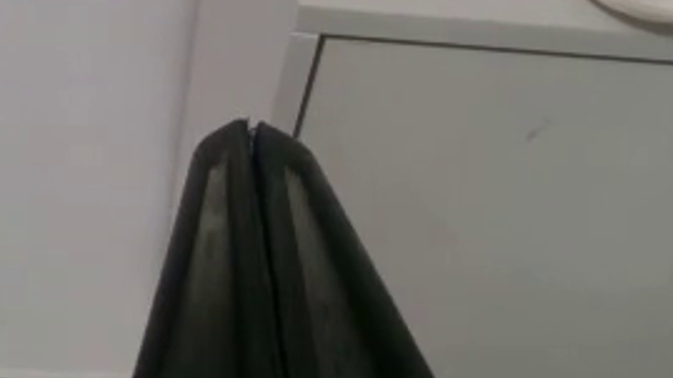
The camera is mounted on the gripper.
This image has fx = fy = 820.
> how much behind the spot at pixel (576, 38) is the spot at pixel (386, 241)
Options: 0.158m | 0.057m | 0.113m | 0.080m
0.057m
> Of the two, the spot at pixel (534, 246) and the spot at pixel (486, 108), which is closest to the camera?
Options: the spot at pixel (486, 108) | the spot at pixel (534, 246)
the spot at pixel (486, 108)
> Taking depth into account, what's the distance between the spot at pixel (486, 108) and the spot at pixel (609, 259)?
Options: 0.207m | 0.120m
0.120m
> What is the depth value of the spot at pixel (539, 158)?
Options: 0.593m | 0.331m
0.331m
